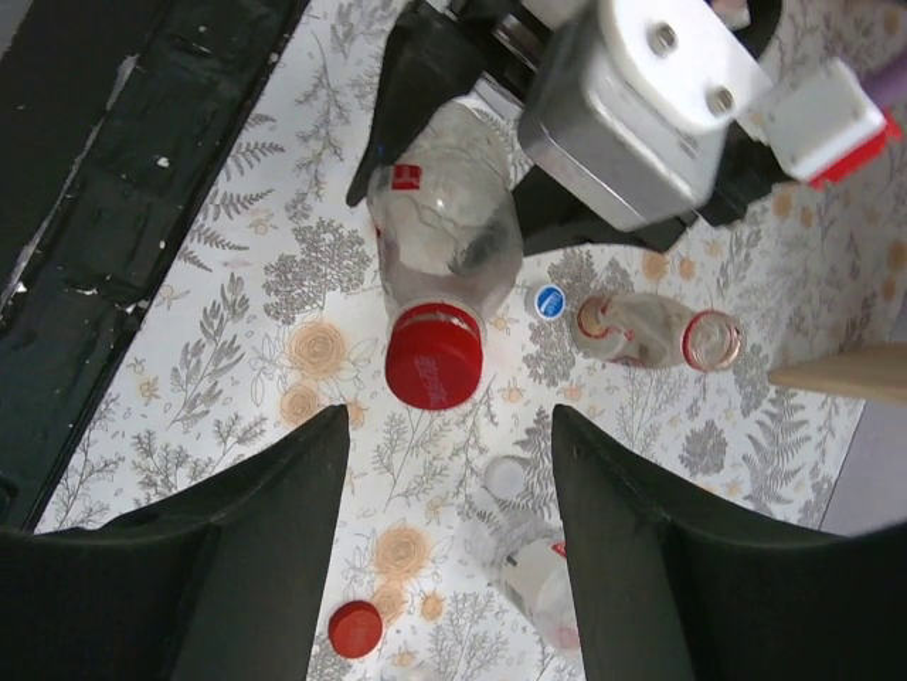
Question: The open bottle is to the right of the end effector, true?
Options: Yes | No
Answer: Yes

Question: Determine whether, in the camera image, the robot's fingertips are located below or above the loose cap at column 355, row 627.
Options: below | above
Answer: above

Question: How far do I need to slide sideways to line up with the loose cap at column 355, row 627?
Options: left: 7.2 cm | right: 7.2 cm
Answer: left: 7.2 cm

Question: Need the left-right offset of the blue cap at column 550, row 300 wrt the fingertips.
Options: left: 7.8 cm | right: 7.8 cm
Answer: right: 7.8 cm

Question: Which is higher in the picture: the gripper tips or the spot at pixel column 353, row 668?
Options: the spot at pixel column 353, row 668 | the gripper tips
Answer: the gripper tips

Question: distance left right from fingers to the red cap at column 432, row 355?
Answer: Left: 0.5 cm.

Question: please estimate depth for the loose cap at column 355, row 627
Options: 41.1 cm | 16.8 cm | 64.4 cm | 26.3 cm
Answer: 41.1 cm

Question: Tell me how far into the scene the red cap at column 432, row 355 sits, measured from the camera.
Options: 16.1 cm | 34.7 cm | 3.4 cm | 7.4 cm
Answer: 16.1 cm

